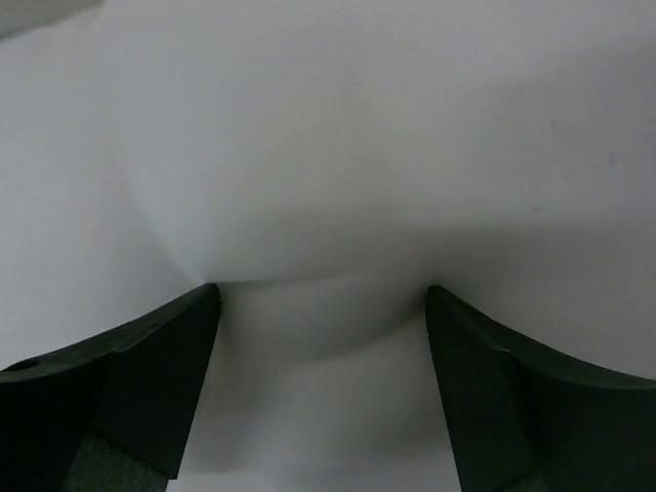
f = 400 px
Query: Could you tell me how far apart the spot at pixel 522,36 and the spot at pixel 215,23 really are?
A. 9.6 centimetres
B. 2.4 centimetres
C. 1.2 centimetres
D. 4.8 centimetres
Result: A
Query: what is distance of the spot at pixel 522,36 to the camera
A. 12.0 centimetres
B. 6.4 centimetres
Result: A
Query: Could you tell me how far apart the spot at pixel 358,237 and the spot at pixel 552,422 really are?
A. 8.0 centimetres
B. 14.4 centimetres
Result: A
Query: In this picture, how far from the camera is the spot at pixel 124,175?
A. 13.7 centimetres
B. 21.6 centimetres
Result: A
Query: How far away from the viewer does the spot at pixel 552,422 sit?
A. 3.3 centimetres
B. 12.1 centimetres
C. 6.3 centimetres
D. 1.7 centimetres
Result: C
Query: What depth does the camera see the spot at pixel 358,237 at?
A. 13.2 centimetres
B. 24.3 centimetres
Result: A
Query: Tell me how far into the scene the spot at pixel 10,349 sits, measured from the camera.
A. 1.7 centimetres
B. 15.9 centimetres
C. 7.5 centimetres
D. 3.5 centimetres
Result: B
